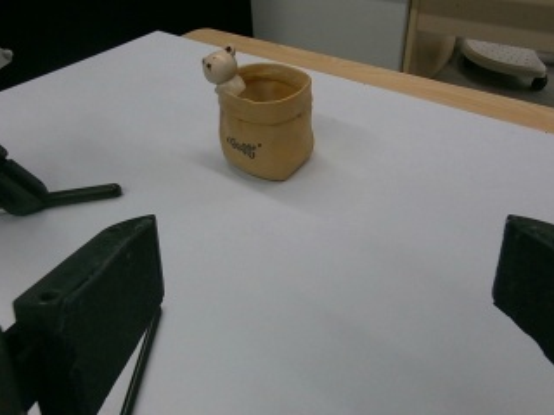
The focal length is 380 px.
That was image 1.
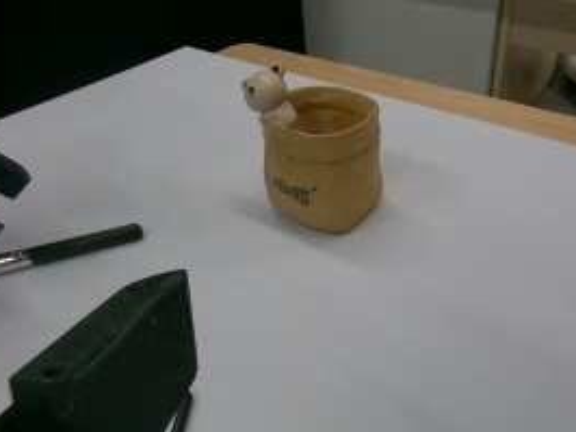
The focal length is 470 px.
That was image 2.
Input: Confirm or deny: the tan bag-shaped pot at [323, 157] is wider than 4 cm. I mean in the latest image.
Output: yep
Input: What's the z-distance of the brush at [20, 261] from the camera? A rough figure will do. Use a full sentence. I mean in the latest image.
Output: Relative to the camera, the brush at [20, 261] sits at a depth of 32 cm.
